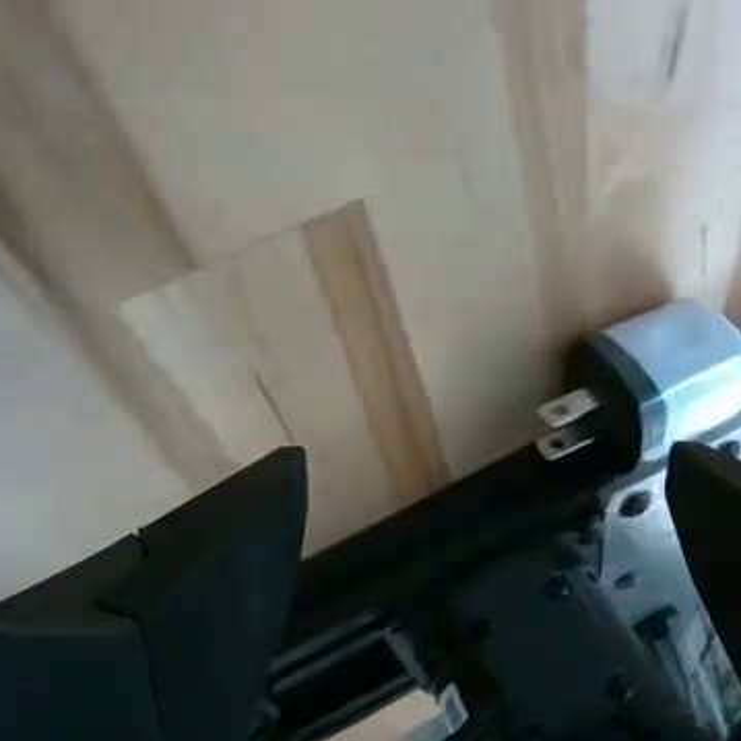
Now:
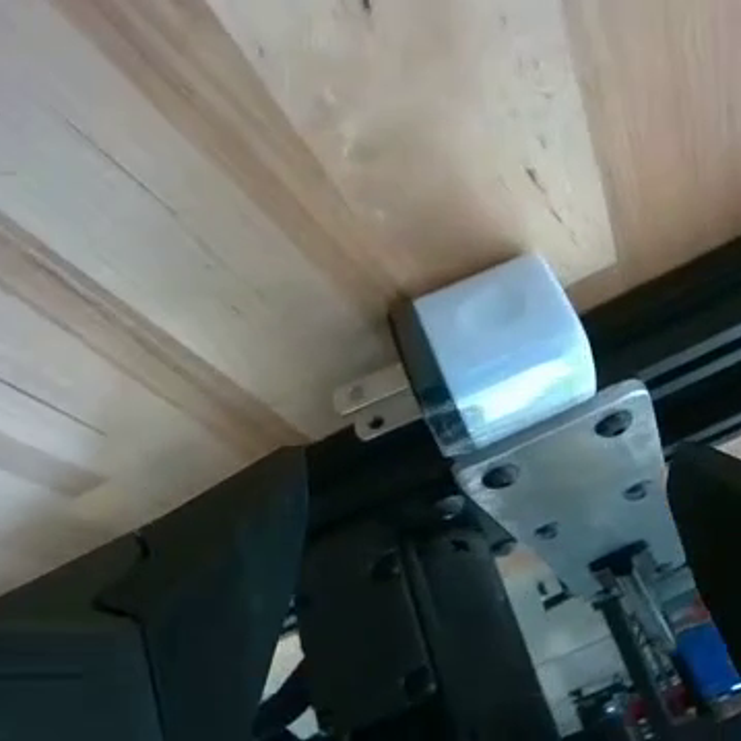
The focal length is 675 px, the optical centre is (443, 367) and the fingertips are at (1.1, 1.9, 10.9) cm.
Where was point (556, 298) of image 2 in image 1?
[729, 328]
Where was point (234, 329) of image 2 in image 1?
[460, 346]
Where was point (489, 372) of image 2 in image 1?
[693, 385]
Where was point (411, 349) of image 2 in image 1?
[622, 368]
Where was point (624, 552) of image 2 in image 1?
[660, 615]
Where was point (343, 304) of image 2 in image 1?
[543, 331]
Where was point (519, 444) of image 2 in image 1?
[665, 471]
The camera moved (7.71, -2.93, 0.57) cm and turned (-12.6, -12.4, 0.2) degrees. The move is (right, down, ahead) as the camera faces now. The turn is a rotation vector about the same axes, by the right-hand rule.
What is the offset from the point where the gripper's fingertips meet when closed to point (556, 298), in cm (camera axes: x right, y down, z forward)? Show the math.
In image 1: (729, 328)
Lens distortion: small
Without the rotation = (729, 328) rotated by (12.6, 12.4, -0.2) degrees = (939, 157)
Shift in x = 939 − 556 = 383 px
Pixels from centre = 939 − 443 = 496 px
Depth = (focal length × move right − pixels from centre × move ahead) / shift = (675 × 7.71 − 496 × 0.57) / 383 = (5204.25 − 282.72) / 383 = 4921.53 / 383 = 12.8 cm
Right of the camera = (x − centre x) × depth / focal length = (556 − 443) × 12.8 / 675 = 2.1 cm
Down from the camera = (y − centre y) × depth / focal length = (298 − 367) × 12.8 / 675 = -1.3 cm
From the fingertips = (right, down, depth) − fingertips = (2.1, -1.3, 12.8) − (1.1, 1.9, 10.9) = (1.0, -3.2, 1.9) cm
If I closed now, would that point be between the fingertips? no
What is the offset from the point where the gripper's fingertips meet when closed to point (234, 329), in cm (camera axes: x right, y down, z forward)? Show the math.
In image 1: (460, 346)
Lens distortion: small
Without the rotation = (460, 346) rotated by (12.6, 12.4, -0.2) degrees = (613, 190)
Shift in x = 613 − 234 = 379 px
Pixels from centre = 613 − 443 = 170 px
Depth = (focal length × move right − pixels from centre × move ahead) / shift = (675 × 7.71 − 170 × 0.57) / 379 = (5204.25 − 96.9) / 379 = 5107.35 / 379 = 13.5 cm
Right of the camera = (x − centre x) × depth / focal length = (234 − 443) × 13.5 / 675 = -4.2 cm
Down from the camera = (y − centre y) × depth / focal length = (329 − 367) × 13.5 / 675 = -0.8 cm
From the fingertips = (right, down, depth) − fingertips = (-4.2, -0.8, 13.5) − (1.1, 1.9, 10.9) = (-5.3, -2.7, 2.6) cm
If I closed now, would that point be between the fingertips? no
